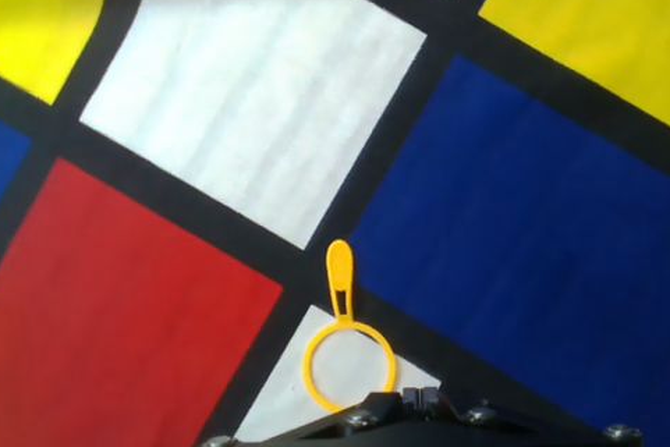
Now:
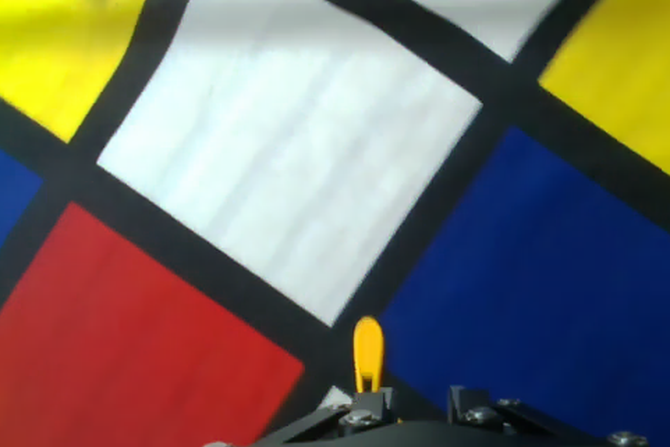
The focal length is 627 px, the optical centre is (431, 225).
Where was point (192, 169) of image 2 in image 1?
[167, 118]
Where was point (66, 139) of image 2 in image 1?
[49, 102]
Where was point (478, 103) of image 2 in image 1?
[423, 35]
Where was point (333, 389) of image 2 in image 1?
[311, 307]
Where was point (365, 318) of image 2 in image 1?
[336, 241]
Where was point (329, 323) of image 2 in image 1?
[302, 247]
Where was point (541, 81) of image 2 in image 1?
[480, 11]
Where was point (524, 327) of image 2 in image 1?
[482, 238]
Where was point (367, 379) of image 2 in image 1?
[340, 293]
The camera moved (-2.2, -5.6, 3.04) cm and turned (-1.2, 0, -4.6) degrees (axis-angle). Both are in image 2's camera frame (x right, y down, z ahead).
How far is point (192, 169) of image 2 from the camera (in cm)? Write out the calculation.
Match in image 1: (167, 118)
Lens distortion: small
Without the rotation = (167, 118) rotated by (1.2, 0, 4.6) degrees = (176, 83)
Disparity in y = 83 - 169 = -86 px
Pixels from centre = 83 - 225 = -142 px
Depth = (focal length * move down - pixels from centre * move ahead) / disparity = (627 * (-5.6) - (-142) * 3.04) / (-86) = (-3511.2 - (-431.68)) / (-86) = -3079.52 / (-86) = 35.8 cm
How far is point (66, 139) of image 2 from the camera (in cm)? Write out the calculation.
Match in image 1: (49, 102)
Lens distortion: small
Without the rotation = (49, 102) rotated by (1.2, 0, 4.6) degrees = (59, 58)
Disparity in y = 58 - 139 = -81 px
Pixels from centre = 58 - 225 = -167 px
Depth = (focal length * move down - pixels from centre * move ahead) / disparity = (627 * (-5.6) - (-167) * 3.04) / (-81) = (-3511.2 - (-507.68)) / (-81) = -3003.52 / (-81) = 37.1 cm
